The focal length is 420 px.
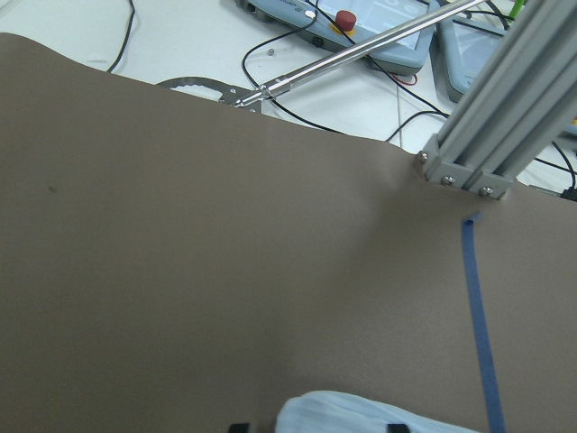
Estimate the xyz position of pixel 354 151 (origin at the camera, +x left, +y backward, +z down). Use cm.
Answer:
(-5.2, -32.9, -5.3)

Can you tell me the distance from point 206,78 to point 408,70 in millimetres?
289

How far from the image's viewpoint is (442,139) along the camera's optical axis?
0.31 meters

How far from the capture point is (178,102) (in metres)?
0.32

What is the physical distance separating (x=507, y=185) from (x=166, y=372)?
27.1 centimetres

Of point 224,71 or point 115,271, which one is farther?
point 224,71

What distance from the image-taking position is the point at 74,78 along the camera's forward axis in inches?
12.02

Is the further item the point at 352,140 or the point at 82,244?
the point at 352,140

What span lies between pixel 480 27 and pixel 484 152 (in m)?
0.51

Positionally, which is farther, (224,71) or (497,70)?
(224,71)

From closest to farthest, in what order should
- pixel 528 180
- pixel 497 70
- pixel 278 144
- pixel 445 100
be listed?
pixel 497 70
pixel 278 144
pixel 528 180
pixel 445 100

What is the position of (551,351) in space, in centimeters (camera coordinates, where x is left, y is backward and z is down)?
(-16.6, -26.3, 8.4)

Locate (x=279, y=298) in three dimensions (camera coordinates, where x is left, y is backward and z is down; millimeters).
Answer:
(6, -242, 46)

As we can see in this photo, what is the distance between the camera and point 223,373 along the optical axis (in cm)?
21.1

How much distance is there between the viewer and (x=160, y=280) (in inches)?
9.11

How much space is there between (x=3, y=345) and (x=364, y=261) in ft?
0.66

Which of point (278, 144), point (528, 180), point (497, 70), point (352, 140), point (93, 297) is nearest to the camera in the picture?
point (93, 297)

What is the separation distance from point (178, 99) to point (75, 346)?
0.19 meters

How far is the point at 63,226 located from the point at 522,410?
0.28 metres

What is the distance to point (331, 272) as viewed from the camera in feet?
0.85

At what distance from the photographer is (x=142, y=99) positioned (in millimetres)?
309

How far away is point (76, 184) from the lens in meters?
0.25

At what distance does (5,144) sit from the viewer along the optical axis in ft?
0.85
